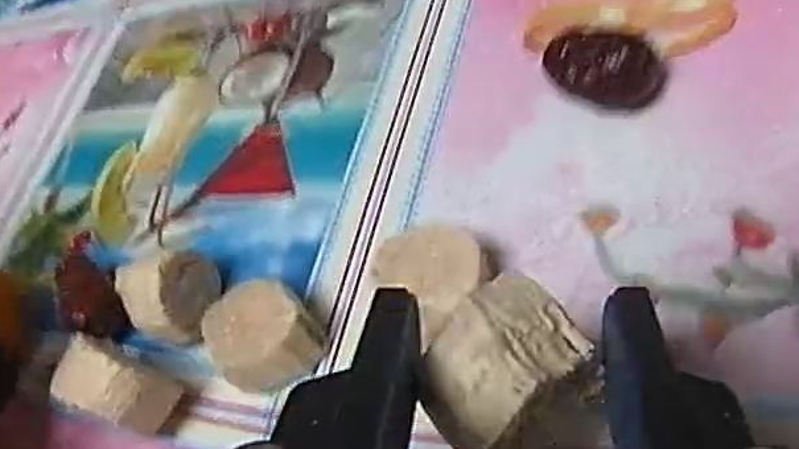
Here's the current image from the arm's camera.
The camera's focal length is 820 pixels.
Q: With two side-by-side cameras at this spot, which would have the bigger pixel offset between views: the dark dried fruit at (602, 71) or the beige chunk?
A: the beige chunk
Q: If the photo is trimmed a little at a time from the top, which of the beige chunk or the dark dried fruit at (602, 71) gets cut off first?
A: the dark dried fruit
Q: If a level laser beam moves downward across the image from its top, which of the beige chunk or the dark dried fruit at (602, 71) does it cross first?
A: the dark dried fruit
